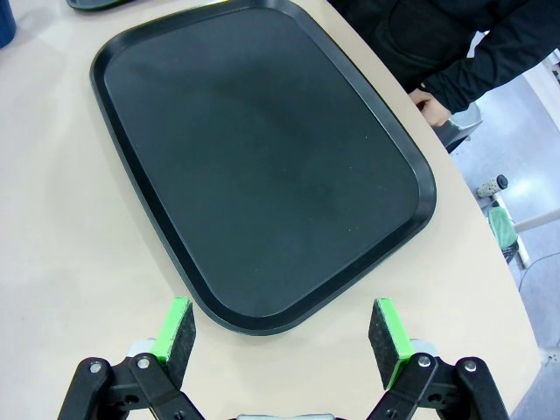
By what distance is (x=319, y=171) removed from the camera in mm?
290

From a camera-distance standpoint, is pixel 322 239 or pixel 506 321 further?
pixel 506 321

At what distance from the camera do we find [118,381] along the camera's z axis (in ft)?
0.272

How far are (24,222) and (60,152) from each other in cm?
7.4

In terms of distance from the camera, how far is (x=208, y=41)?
306 millimetres

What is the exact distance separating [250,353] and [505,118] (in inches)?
93.48

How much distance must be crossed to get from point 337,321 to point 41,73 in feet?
1.344

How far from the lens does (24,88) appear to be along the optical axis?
0.246 metres

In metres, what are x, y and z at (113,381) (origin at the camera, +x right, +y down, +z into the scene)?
(-0.054, 0.053, 0.082)

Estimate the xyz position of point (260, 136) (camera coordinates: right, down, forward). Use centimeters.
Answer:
(-1.9, -7.5, 28.6)

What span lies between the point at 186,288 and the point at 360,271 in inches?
5.71

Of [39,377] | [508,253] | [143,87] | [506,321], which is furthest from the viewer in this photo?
[508,253]

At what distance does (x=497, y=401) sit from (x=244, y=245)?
0.214 m

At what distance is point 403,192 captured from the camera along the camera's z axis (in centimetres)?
30.5

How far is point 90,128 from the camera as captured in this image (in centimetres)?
25.4

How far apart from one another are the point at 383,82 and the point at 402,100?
3.2 cm

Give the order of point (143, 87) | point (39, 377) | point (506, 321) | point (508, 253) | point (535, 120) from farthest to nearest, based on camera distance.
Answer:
point (535, 120), point (508, 253), point (506, 321), point (143, 87), point (39, 377)

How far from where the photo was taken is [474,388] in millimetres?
71

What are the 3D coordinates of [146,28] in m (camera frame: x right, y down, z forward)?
(-0.151, -0.211, 0.285)

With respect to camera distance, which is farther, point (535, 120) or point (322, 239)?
point (535, 120)

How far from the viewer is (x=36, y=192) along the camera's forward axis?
8.91 inches

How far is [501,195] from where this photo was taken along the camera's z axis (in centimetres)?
151.8

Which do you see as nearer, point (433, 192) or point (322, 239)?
point (322, 239)
